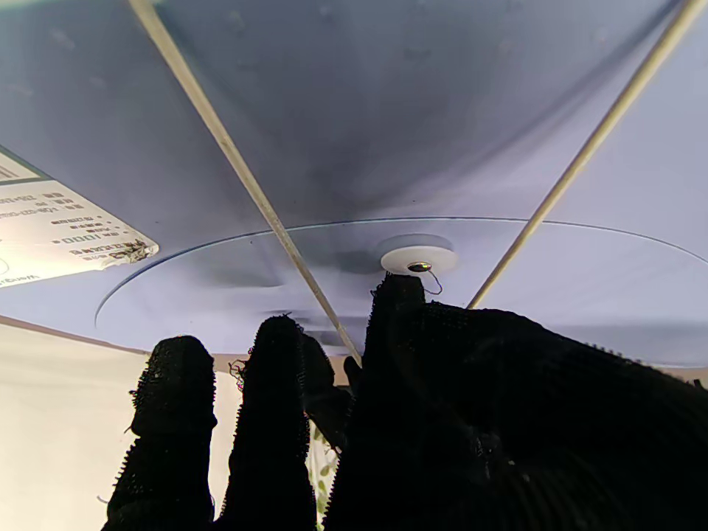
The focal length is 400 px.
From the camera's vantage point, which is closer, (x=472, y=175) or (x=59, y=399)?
(x=472, y=175)

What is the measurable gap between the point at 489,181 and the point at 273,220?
5.7 cm

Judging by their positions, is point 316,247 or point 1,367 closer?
point 316,247

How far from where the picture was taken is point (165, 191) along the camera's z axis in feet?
0.33

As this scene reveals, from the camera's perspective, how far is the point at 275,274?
0.15 m

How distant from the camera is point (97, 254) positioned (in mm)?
132

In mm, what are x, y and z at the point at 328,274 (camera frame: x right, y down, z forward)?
(-9, 3, 147)

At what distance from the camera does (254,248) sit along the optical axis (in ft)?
0.42

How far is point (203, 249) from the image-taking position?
12.9 centimetres

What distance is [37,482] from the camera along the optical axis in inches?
13.56

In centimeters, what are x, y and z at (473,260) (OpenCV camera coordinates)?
(4.0, -0.2, 13.6)

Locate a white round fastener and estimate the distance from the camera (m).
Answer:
[420, 261], 0.135 m

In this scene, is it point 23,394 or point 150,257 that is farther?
point 23,394

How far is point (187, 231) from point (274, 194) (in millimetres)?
34

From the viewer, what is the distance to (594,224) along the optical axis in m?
0.12

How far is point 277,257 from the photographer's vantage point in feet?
0.45

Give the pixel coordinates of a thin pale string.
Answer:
[237,158]

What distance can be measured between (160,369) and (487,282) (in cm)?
11.3

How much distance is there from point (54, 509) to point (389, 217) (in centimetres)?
43.7
